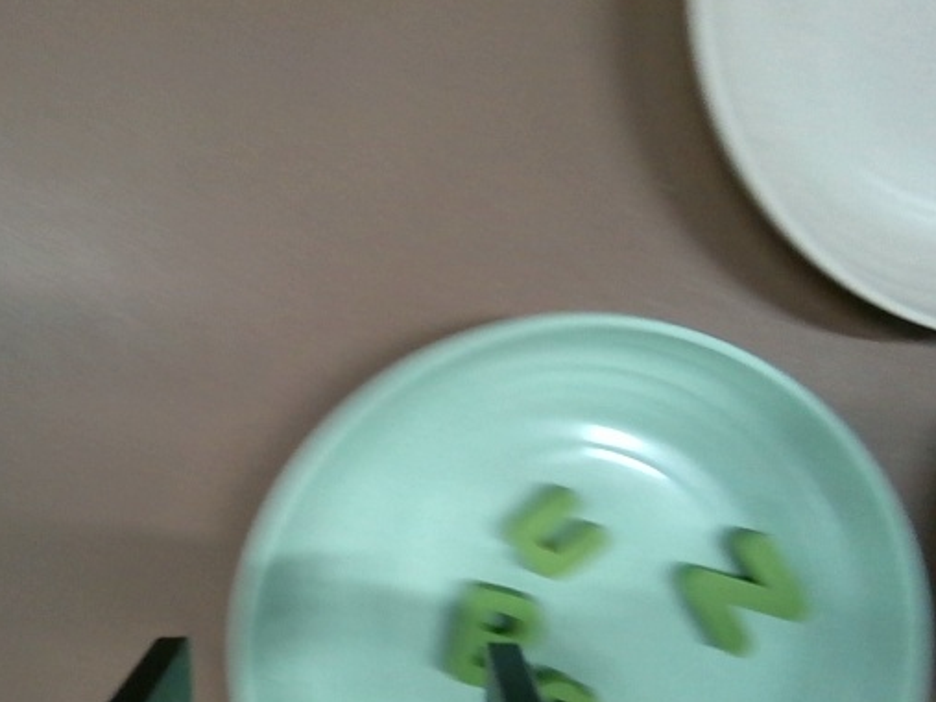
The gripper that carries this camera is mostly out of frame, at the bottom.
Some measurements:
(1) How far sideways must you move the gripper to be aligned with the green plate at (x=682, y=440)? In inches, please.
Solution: right 4.0 inches
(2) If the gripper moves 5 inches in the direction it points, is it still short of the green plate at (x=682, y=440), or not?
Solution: no
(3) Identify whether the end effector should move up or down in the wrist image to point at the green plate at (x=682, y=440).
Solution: up
